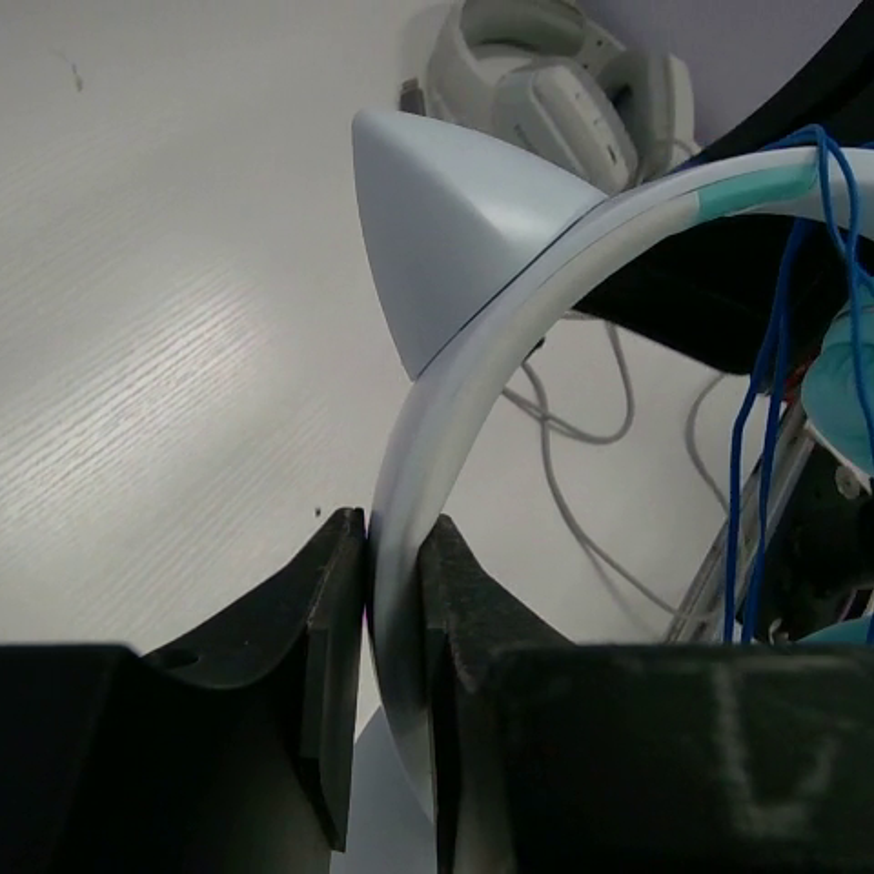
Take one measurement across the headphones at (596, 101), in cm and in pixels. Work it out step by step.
True span ≈ 19.9 cm
Endpoints: (441, 34), (692, 142)
Span in pixels = √((692 − 441)² + (142 − 34)²) = 273 px
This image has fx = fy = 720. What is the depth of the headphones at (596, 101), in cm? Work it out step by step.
Depth = focal length × true span / span in pixels = 720 × 19.9 / 273 = 52.5 cm
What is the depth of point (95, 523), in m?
0.348
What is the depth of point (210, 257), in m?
0.419
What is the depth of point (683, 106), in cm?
52.6
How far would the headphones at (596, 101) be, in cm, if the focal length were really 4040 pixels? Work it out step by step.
Depth = focal length × true span / span in pixels = 4040 × 19.9 / 273 = 294.5 cm
